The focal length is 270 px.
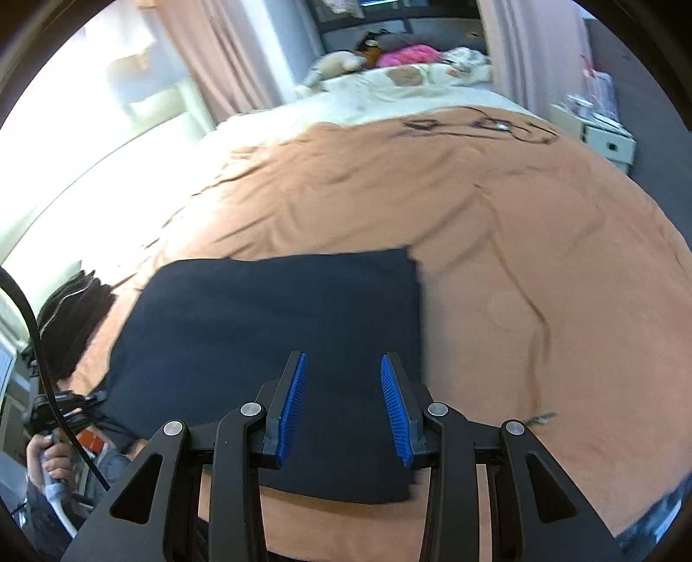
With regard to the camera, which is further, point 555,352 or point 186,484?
point 555,352

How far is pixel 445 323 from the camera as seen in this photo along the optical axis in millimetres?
240

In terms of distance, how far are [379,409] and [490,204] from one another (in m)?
0.289

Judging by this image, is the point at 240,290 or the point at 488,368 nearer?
the point at 488,368

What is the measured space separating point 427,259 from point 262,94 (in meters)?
1.501

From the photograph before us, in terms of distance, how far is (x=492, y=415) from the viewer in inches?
6.85

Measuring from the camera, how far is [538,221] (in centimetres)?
26.4

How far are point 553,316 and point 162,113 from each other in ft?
5.555

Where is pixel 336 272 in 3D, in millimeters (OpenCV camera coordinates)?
(-7, -25, 296)

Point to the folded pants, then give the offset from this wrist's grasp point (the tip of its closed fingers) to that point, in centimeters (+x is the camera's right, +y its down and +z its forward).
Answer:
(277,346), offset (-6.4, 1.3, 12.8)

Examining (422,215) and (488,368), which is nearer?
(488,368)

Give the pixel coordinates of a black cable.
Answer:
[480, 126]

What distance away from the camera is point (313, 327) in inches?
10.20

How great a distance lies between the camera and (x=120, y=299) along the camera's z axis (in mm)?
498

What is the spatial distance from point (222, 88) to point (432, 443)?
1.833m

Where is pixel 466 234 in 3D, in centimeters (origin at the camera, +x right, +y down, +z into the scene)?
(14.7, -7.3, 29.5)

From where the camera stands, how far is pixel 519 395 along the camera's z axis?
0.175m

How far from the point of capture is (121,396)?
0.258m

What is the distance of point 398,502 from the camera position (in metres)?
0.147
